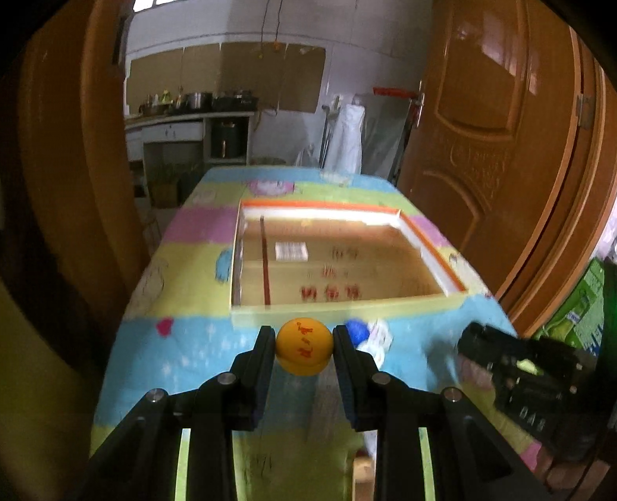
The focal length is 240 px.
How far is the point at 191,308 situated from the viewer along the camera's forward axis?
23.3 cm

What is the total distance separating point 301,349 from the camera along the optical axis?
10.8cm

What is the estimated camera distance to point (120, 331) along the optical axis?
187mm

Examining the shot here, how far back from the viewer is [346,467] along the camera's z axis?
0.418 feet

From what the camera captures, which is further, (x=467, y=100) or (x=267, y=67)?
(x=267, y=67)

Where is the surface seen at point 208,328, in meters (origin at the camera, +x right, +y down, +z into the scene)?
(-0.101, 0.077, 0.217)

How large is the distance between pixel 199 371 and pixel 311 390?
0.333 feet

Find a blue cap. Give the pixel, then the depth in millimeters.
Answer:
(357, 332), 227 millimeters

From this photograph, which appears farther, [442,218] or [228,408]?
[442,218]

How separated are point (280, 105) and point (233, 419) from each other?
222.7 centimetres

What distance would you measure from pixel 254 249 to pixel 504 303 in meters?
0.711

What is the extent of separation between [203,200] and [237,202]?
0.241 feet

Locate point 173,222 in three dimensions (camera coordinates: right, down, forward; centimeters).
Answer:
(-23.2, -5.3, 36.7)

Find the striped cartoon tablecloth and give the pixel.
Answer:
(182, 349)

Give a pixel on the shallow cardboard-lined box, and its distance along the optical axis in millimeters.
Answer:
(347,306), 228 millimeters

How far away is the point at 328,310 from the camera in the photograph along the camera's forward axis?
0.224 meters

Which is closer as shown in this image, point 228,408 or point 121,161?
point 228,408

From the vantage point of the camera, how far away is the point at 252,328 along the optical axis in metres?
0.223

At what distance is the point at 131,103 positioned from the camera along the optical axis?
4.809 ft

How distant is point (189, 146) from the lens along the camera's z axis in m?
1.612

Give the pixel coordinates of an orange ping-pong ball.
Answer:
(304, 346)
